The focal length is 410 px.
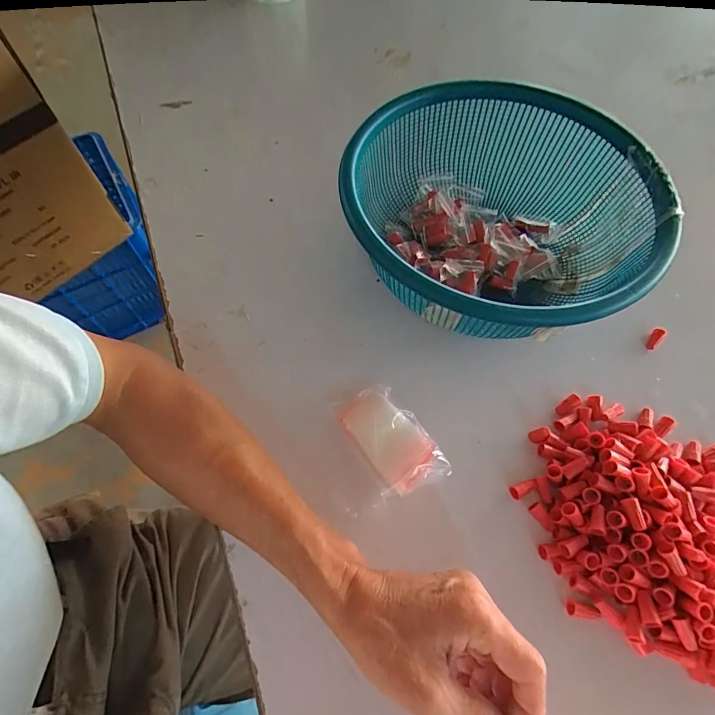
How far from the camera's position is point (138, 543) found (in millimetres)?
431

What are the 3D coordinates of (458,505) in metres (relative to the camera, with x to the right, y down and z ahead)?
(0.081, 0.120, 0.332)

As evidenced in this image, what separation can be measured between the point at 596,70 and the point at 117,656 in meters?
1.014

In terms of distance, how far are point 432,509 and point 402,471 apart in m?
0.037

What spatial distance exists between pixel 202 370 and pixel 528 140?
1.391ft

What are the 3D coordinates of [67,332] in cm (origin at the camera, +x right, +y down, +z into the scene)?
(-19.5, -1.7, 27.6)

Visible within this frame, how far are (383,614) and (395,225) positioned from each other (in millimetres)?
377

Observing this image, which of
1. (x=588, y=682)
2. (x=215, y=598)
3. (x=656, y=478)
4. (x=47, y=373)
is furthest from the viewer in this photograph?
(x=215, y=598)

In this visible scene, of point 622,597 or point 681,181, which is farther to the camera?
point 681,181

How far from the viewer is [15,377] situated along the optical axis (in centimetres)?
23.5

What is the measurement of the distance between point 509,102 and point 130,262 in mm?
1049

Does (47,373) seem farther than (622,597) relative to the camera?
No

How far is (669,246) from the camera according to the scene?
33.1 centimetres

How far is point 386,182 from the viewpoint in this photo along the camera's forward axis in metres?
0.475

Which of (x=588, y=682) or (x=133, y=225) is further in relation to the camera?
(x=133, y=225)

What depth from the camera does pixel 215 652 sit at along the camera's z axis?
1.327 ft

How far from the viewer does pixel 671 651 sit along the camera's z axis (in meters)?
0.294

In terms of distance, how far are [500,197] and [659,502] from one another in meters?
0.356

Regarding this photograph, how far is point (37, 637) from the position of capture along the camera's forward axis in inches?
11.02

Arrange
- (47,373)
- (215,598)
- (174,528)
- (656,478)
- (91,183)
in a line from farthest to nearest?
(91,183) → (174,528) → (215,598) → (656,478) → (47,373)

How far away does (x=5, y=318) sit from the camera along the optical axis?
0.785 feet

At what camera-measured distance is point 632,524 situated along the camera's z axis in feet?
1.010

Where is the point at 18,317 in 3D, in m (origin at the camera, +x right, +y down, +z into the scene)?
(-0.203, -0.024, 0.246)
